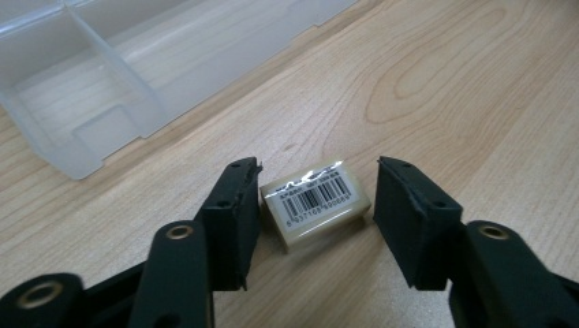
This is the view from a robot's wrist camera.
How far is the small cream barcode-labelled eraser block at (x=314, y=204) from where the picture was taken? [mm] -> 101mm.
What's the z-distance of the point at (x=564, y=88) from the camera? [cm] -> I'd estimate 14.6cm.
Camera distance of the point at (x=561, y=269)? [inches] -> 4.1in.
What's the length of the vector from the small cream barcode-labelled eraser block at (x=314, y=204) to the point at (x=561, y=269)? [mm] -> Around 90mm.
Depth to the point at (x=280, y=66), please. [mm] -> The camera is 148mm from the point at (x=280, y=66).
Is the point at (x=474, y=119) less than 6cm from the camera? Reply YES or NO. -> NO.
